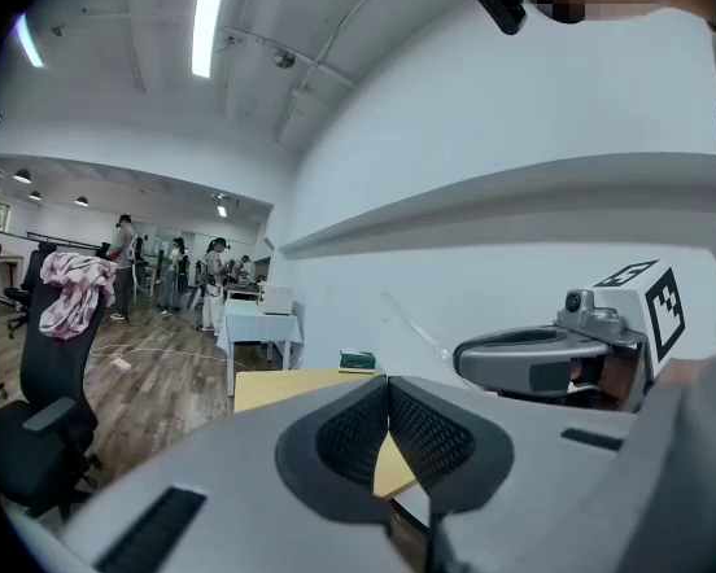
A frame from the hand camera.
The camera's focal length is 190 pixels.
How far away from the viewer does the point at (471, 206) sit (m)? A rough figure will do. Roughly 0.60 m.
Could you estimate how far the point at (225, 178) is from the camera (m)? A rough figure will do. It's roughly 2.24 m from the lens.
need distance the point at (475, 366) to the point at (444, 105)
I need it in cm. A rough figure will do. roughly 90 cm
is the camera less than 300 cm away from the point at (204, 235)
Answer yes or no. no
